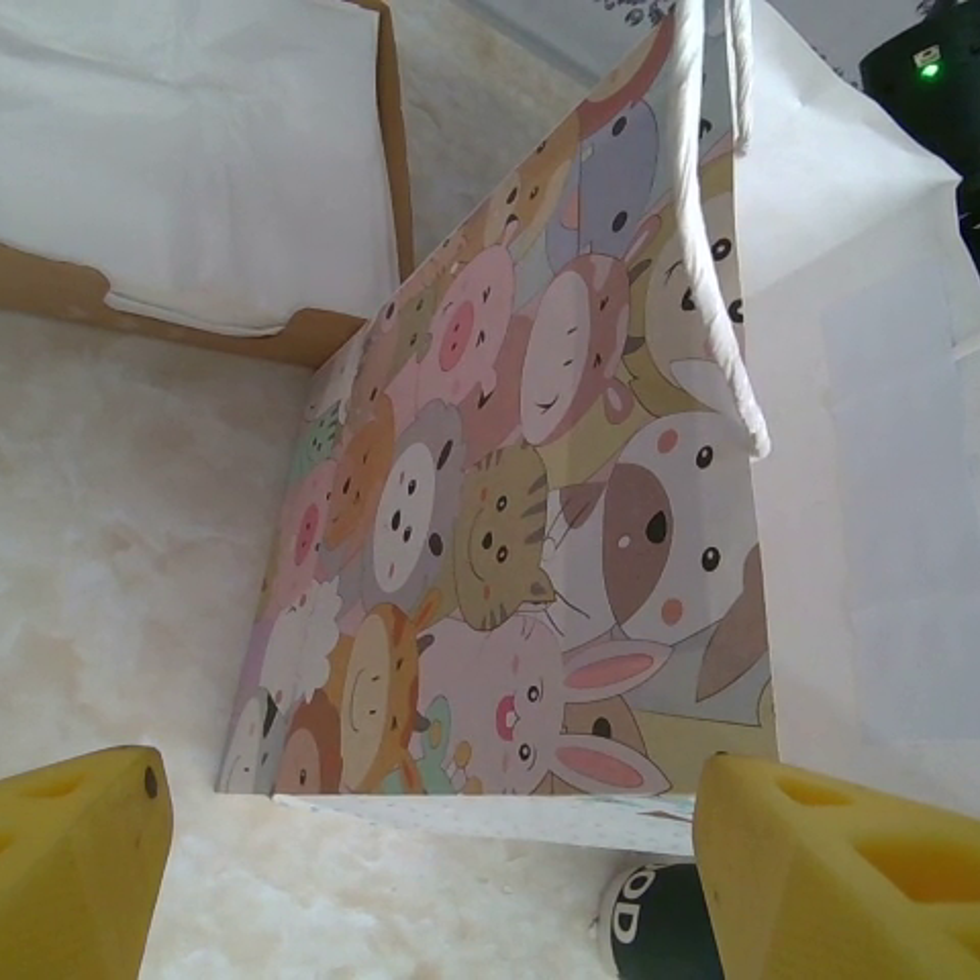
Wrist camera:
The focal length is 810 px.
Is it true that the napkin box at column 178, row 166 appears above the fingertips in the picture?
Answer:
Yes.
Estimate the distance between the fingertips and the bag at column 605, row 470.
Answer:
Estimated at 106 millimeters.
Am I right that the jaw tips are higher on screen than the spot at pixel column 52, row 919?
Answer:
Yes.
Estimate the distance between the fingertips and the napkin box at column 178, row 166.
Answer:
Estimated at 342 millimeters.
